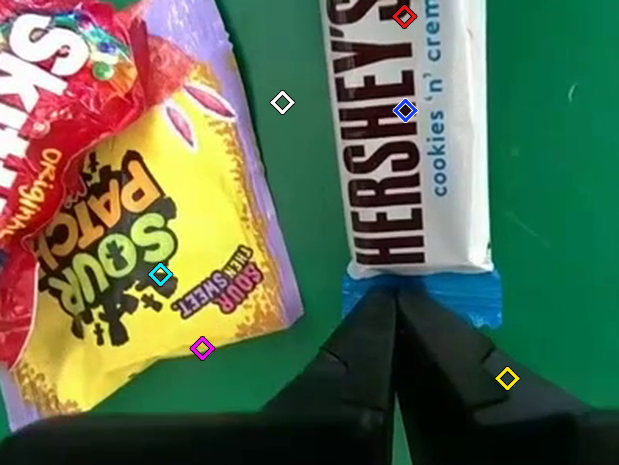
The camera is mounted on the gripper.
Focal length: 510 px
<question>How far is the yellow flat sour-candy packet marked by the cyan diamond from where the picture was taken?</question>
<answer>approximately 107 millimetres</answer>
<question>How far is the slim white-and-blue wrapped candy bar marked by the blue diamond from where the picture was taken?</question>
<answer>approximately 91 millimetres</answer>
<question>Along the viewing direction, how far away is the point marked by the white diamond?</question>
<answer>approximately 113 millimetres</answer>
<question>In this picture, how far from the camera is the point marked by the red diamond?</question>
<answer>approximately 87 millimetres</answer>
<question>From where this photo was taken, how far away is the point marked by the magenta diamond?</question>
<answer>approximately 109 millimetres</answer>
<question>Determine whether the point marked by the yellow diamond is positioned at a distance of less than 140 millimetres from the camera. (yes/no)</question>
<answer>yes</answer>
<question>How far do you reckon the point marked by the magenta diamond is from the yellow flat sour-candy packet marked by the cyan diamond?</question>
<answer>approximately 18 millimetres</answer>
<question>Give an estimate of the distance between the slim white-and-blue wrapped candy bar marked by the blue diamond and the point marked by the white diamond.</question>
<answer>approximately 33 millimetres</answer>
